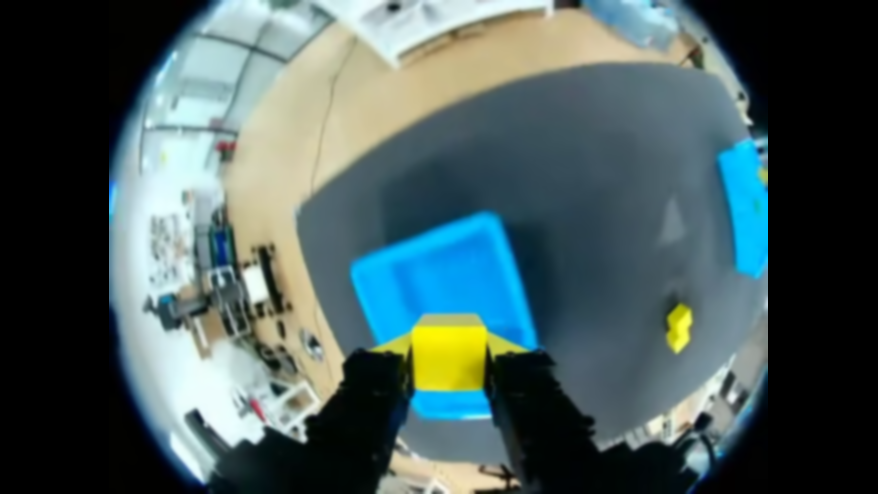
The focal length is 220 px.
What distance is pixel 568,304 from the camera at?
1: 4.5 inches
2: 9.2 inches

2

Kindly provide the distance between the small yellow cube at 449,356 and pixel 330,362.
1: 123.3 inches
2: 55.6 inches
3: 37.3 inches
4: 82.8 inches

4

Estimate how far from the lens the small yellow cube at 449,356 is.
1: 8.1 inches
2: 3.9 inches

2

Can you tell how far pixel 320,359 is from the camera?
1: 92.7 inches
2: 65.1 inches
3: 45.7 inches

2

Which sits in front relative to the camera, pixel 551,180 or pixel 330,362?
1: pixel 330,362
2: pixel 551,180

2

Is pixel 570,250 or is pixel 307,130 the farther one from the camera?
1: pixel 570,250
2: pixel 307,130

2

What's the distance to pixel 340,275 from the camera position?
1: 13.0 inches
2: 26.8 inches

1

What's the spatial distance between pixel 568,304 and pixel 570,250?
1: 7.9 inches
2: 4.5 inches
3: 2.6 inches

3

